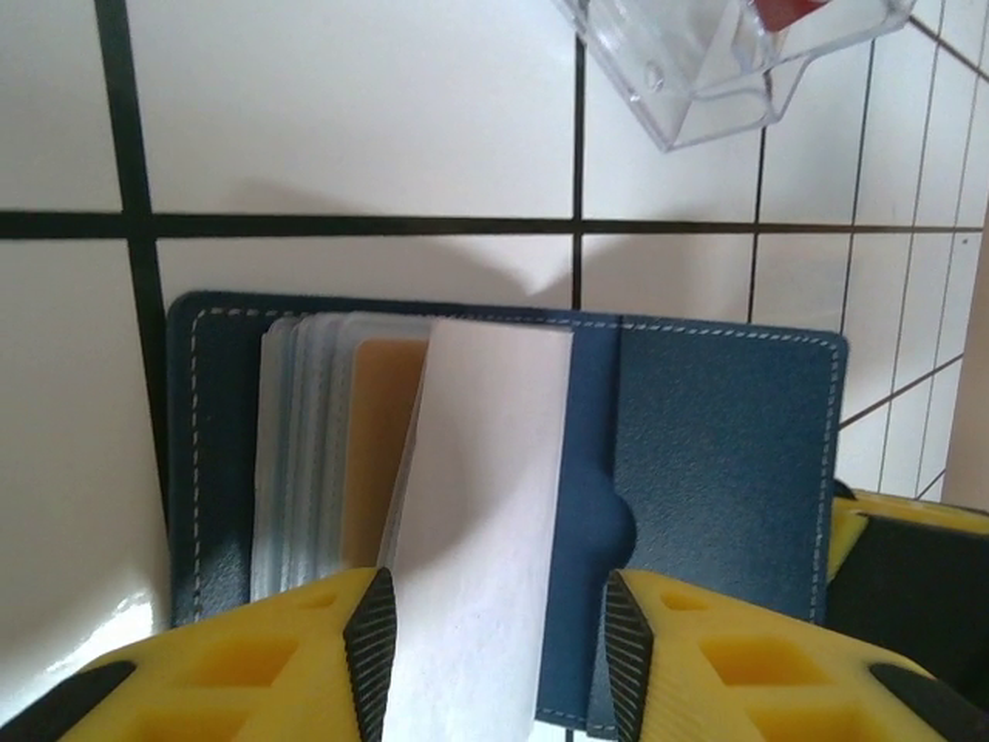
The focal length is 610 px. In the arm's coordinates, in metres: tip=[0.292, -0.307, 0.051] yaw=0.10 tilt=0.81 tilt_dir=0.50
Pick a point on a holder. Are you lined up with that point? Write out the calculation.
Holder: at (711, 464)
Where the gripper would land if it went straight down: (441, 565)
Error right in the image ≈ 0.068 m
Error up in the image ≈ 0.005 m
Image right, in the arm's axes = (cos(yaw), sin(yaw)) = (cos(0.10), sin(0.10)) = (0.995, 0.100)
Image up, in the arm's axes = (-sin(yaw), cos(yaw)) = (-0.100, 0.995)
Move = error right × image right + error up × image up = 0.068 × (0.995, 0.100) + 0.005 × (-0.100, 0.995) = (0.067, 0.012) m
Target = tip + move = (0.292, -0.307) + (0.067, 0.012) = (0.359, -0.295) m
Distance to move = √(0.067² + 0.012²) = 0.068 m
Lined up (within 0.02 m)? 0.068 ≥ 0.02, so no
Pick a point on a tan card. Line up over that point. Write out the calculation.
Tan card: at (379, 449)
Where the gripper would land if it went straight down: (441, 565)
Error right in the image ≈ -0.008 m
Error up in the image ≈ 0.021 m
Image right, in the arm's axes = (cos(yaw), sin(yaw)) = (cos(0.10), sin(0.10)) = (0.995, 0.100)
Image up, in the arm's axes = (-sin(yaw), cos(yaw)) = (-0.100, 0.995)
Move = error right × image right + error up × image up = -0.008 × (0.995, 0.100) + 0.021 × (-0.100, 0.995) = (-0.010, 0.020) m
Target = tip + move = (0.292, -0.307) + (-0.010, 0.020) = (0.282, -0.287) m
Distance to move = √((-0.010)² + 0.020²) = 0.022 m
Already lined up (within 0.02 m)? 0.022 ≥ 0.02, so no
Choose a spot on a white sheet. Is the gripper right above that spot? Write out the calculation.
White sheet: at (487, 464)
Where the gripper would land if it went straight down: (441, 565)
Error right in the image ≈ 0.011 m
Error up in the image ≈ 0.016 m
Image right, in the arm's axes = (cos(yaw), sin(yaw)) = (cos(0.10), sin(0.10)) = (0.995, 0.100)
Image up, in the arm's axes = (-sin(yaw), cos(yaw)) = (-0.100, 0.995)
Move = error right × image right + error up × image up = 0.011 × (0.995, 0.100) + 0.016 × (-0.100, 0.995) = (0.009, 0.017) m
Target = tip + move = (0.292, -0.307) + (0.009, 0.017) = (0.301, -0.290) m
Distance to move = √(0.009² + 0.017²) = 0.019 m
Lined up (within 0.02 m)? 0.019 < 0.02, so yes
